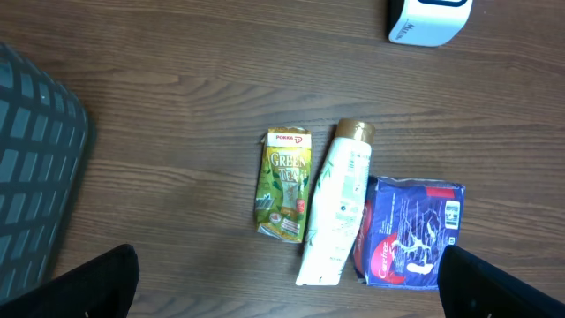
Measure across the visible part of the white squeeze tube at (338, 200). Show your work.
True size: about 20.6 cm
Opposite edges: (322, 285), (354, 120)
Size in the image = sqrt((354 - 322)^2 + (285 - 120)^2) = 168 px
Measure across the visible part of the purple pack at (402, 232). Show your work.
True size: about 11.0 cm
Opposite edges: (362, 225), (455, 242)
Size in the image = sqrt((455 - 362)^2 + (242 - 225)^2) = 95 px
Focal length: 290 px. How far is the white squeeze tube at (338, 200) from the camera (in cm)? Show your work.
Distance from the camera = focal length * true size / size in the image = 290 * 20.6 / 168 = 35.6 cm
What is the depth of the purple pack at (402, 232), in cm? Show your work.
Distance from the camera = focal length * true size / size in the image = 290 * 11.0 / 95 = 33.6 cm
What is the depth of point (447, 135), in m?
0.41
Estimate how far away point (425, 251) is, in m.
0.33
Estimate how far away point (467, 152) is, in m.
0.41
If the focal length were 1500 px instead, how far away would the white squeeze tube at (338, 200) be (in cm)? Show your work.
Distance from the camera = focal length * true size / size in the image = 1500 * 20.6 / 168 = 183.9 cm
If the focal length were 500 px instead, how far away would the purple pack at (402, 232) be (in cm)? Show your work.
Distance from the camera = focal length * true size / size in the image = 500 * 11.0 / 95 = 57.9 cm
